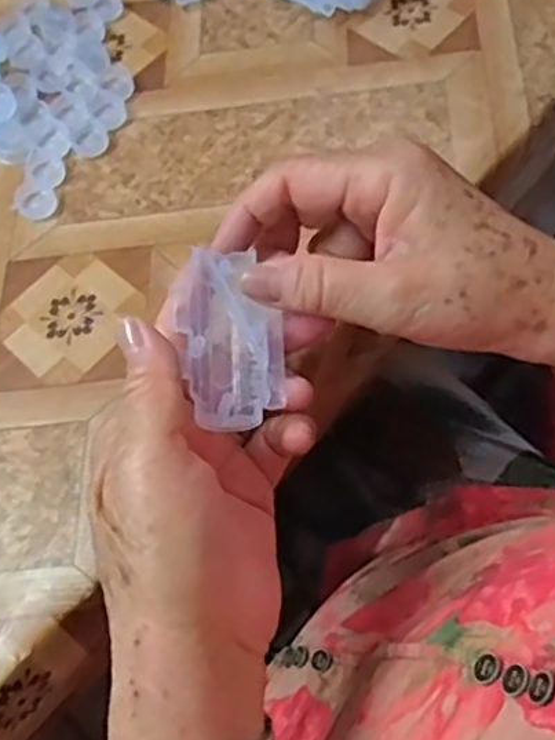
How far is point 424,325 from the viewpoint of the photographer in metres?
0.286

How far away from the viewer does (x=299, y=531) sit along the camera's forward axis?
509 millimetres

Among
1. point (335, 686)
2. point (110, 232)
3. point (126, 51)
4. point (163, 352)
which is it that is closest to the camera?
point (163, 352)

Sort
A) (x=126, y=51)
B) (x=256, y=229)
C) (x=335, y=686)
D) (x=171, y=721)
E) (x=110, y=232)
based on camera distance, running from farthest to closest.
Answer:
1. (x=126, y=51)
2. (x=110, y=232)
3. (x=335, y=686)
4. (x=256, y=229)
5. (x=171, y=721)

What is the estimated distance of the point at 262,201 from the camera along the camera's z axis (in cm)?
31.1

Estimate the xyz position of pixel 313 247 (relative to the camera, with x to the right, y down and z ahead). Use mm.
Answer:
(15, -51, 341)

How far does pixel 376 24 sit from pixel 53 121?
0.193 m

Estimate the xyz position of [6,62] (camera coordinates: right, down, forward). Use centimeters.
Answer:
(-15.5, -17.5, 46.5)

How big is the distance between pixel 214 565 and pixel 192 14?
0.361m

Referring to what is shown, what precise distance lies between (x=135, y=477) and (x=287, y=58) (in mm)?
304

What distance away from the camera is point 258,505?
313 mm

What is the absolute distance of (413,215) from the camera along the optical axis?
0.945 feet

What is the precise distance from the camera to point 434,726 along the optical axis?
10.93 inches

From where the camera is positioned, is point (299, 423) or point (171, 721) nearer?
point (171, 721)

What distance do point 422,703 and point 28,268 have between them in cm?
27.3

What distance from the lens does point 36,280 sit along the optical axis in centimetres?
39.8

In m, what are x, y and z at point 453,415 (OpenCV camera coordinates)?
(0.105, 0.027, 0.483)

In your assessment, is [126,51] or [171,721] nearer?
[171,721]

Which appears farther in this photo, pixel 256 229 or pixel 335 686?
pixel 335 686

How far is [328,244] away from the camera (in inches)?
13.30

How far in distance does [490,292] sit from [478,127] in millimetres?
186

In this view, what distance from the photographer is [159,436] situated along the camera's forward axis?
257mm

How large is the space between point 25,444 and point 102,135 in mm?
183
